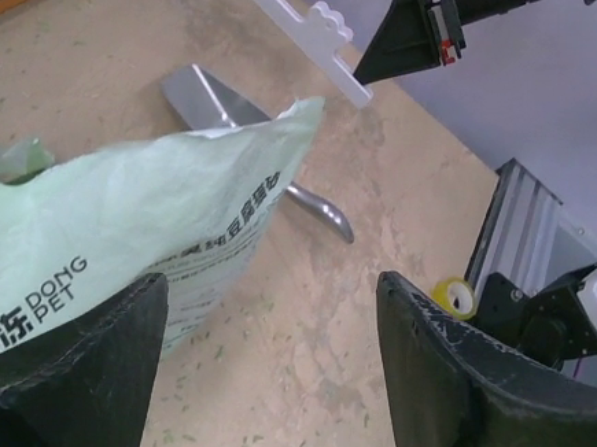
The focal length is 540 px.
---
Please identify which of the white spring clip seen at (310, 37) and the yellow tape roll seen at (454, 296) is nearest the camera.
The white spring clip
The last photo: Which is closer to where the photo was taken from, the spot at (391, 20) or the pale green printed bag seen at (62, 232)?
The pale green printed bag seen at (62, 232)
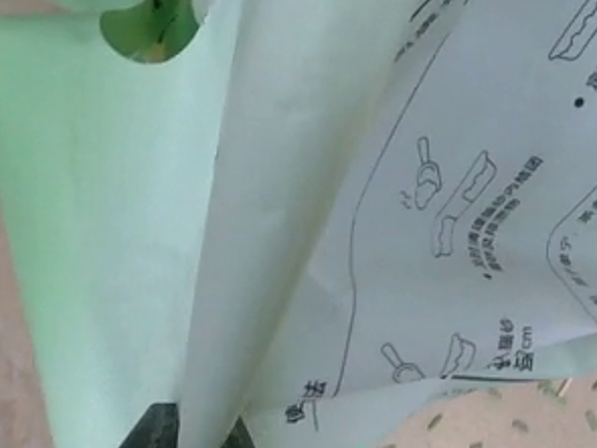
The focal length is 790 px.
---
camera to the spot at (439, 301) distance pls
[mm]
Approx. 156 mm
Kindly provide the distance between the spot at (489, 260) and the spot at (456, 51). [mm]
Approx. 42 mm
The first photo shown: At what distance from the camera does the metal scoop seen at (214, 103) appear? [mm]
Approx. 527 mm
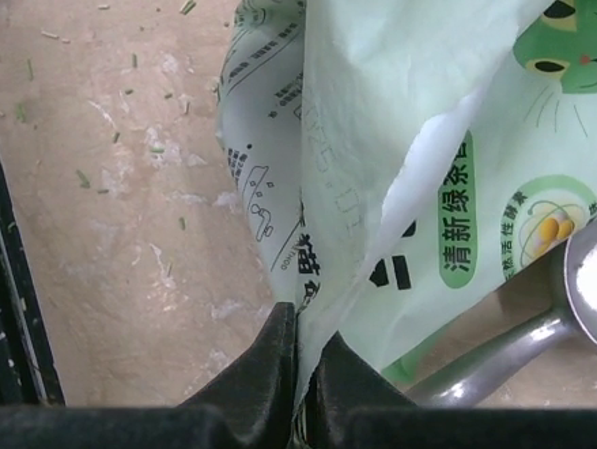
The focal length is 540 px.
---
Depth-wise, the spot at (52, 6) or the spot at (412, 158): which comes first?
The spot at (412, 158)
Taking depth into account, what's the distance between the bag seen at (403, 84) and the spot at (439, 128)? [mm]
Approx. 11 mm
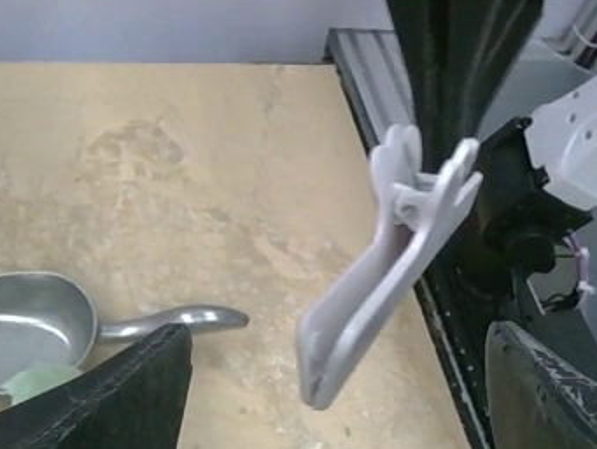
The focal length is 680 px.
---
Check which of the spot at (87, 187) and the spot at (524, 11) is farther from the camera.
The spot at (87, 187)
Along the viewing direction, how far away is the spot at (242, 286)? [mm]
Approx. 524 mm
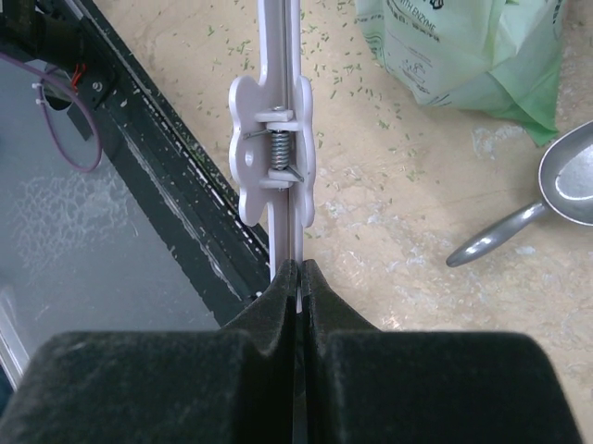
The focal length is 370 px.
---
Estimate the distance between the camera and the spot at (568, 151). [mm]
Approx. 315 mm
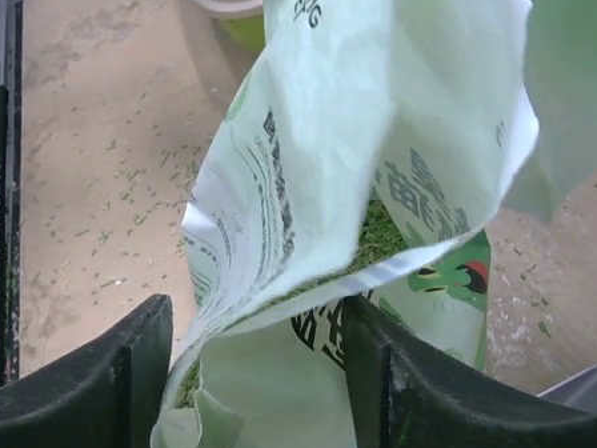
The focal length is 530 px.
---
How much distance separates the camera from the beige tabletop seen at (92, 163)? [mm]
Approx. 508 mm
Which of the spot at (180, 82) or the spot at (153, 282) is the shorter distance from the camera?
The spot at (153, 282)
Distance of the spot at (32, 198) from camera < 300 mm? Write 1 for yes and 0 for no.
0
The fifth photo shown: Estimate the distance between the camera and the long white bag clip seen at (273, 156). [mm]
Approx. 116 mm
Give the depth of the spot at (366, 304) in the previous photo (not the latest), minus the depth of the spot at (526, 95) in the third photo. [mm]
234 mm
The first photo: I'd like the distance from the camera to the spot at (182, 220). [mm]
Approx. 249 mm
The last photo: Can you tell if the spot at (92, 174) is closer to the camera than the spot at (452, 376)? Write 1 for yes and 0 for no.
0
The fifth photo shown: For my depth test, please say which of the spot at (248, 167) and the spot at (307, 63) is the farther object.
The spot at (307, 63)
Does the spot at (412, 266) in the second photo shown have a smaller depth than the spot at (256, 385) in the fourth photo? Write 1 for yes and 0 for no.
1
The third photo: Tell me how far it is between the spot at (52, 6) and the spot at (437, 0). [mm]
Approx. 262 mm
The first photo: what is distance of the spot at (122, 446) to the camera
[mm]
Approx. 112 mm
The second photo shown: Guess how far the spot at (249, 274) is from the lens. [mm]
Approx. 98 mm
